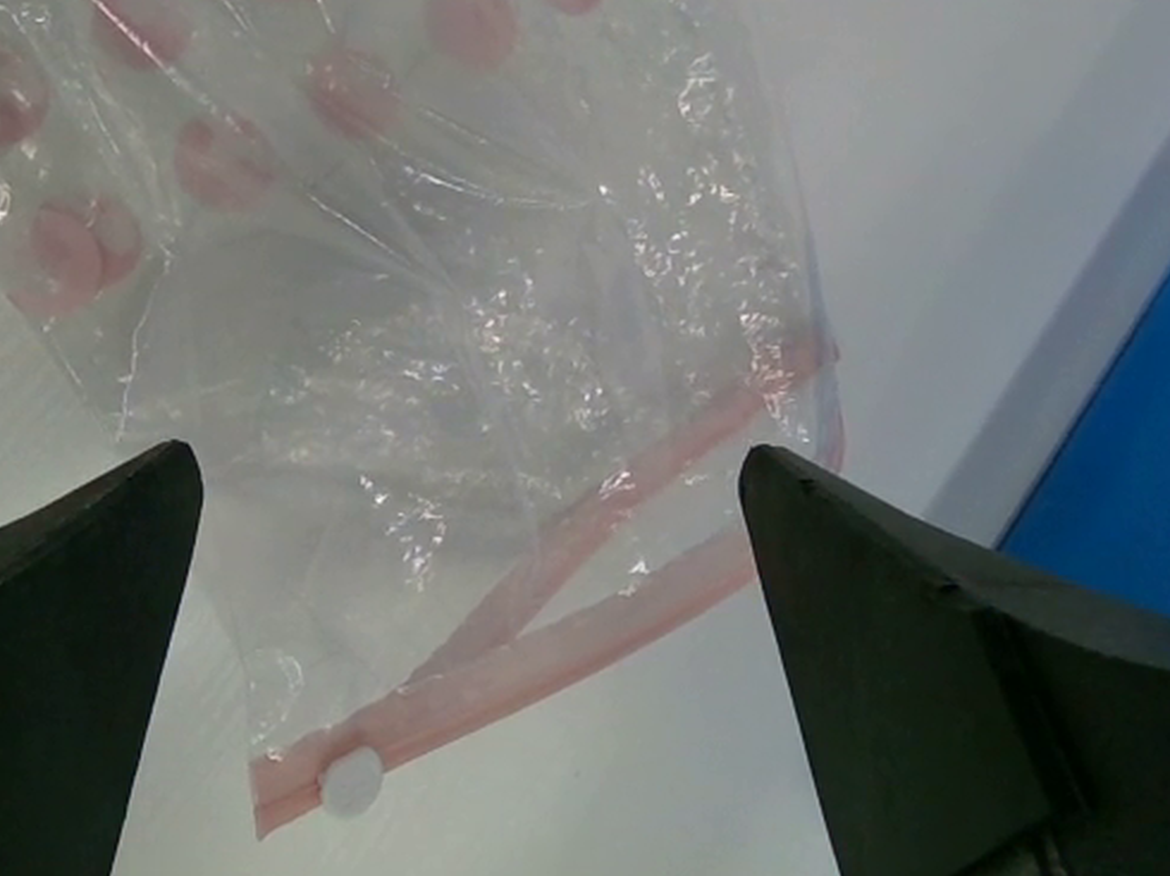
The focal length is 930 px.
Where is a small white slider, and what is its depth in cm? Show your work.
Location: (352, 776)
Opposite edges: (323, 800), (385, 769)
Size in the image = √((385 − 323)² + (800 − 769)²) = 69 px
True size ≈ 1.5 cm
Depth = focal length × true size ÷ size in the image = 930 × 1.5 ÷ 69 = 20.2 cm
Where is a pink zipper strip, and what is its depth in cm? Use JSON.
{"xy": [574, 540], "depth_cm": 30.4}
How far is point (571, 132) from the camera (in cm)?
28.5
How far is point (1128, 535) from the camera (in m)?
0.338
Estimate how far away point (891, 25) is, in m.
0.329
